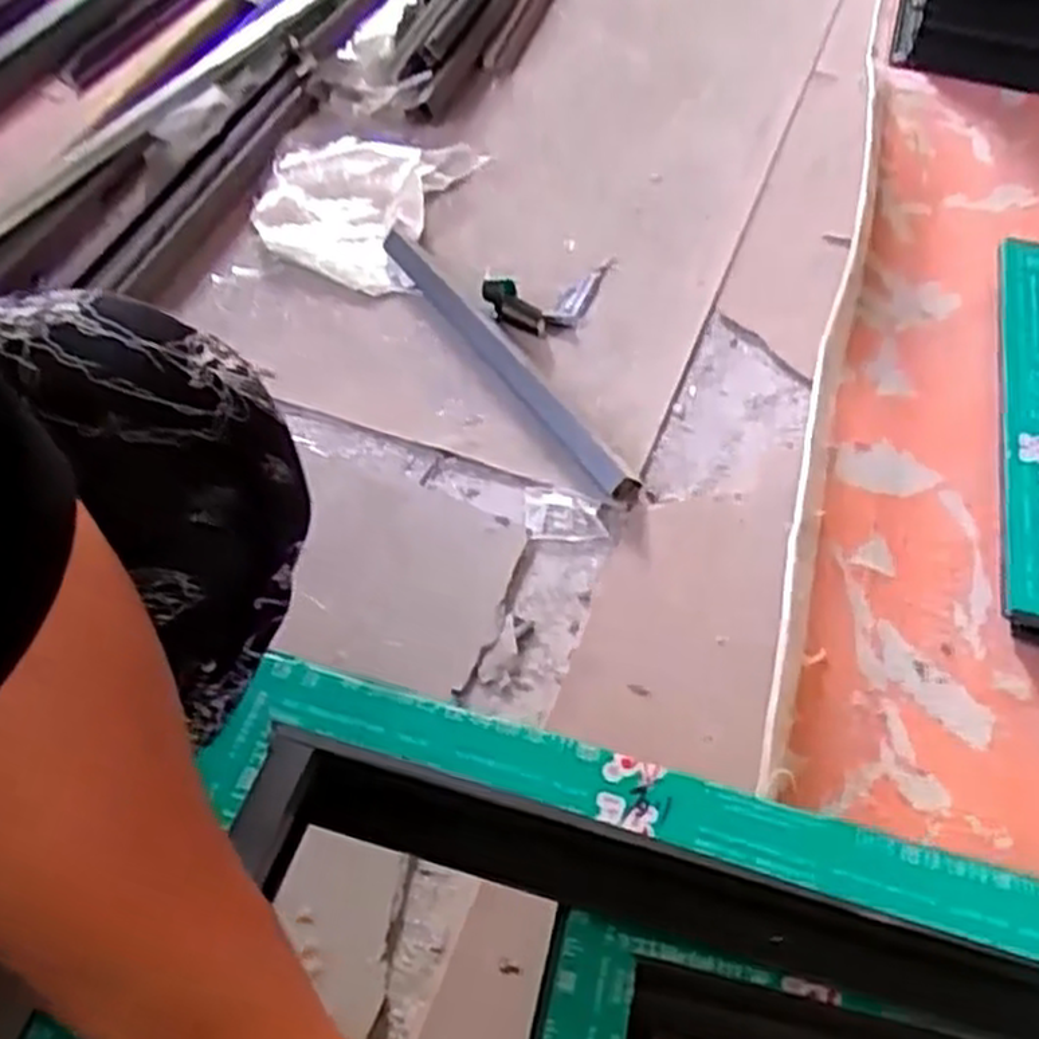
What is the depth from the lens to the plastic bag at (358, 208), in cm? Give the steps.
Opposite edges: (272, 163), (488, 161)
True size parallel to the image plane ≈ 23.2 cm
Size in the image = √((488 − 272)² + (163 − 161)²) = 216 px
Focal length ≈ 1010 px
Distance = focal length × true size / size in the image = 1010 × 23.2 / 216 = 108.5 cm
